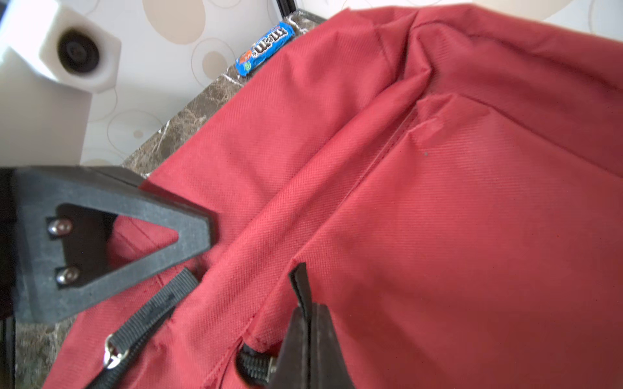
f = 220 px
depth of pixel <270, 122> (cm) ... 11.8
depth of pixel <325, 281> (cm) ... 10.4
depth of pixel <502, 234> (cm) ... 10.6
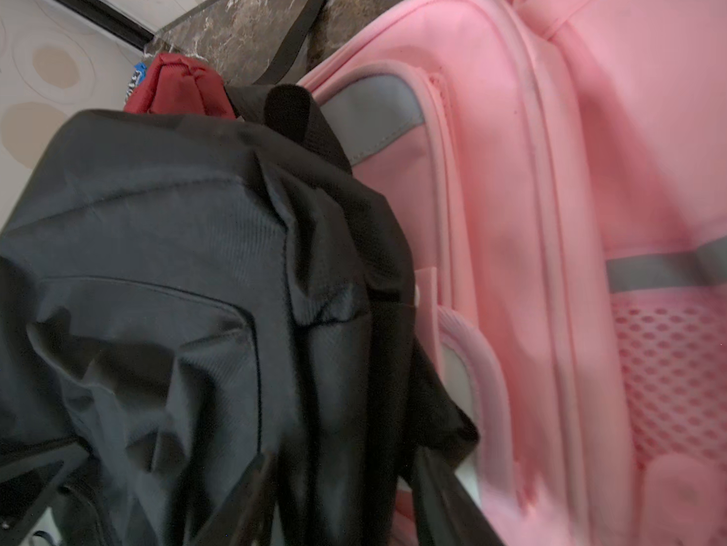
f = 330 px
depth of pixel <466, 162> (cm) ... 12.4
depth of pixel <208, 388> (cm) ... 11.6
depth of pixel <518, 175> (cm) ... 10.9
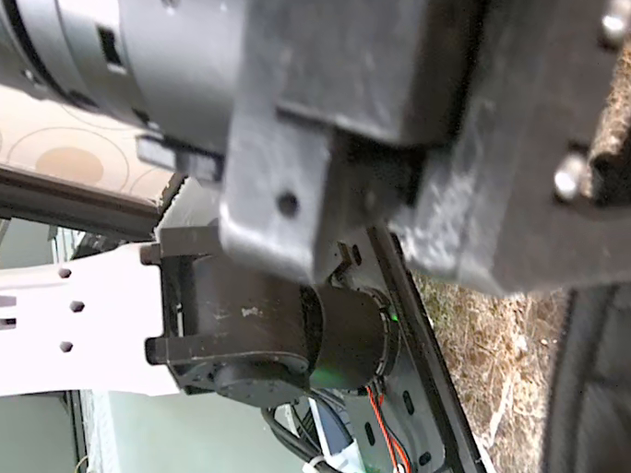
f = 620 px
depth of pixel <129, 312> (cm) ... 32.2
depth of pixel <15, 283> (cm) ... 32.8
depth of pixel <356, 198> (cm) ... 8.7
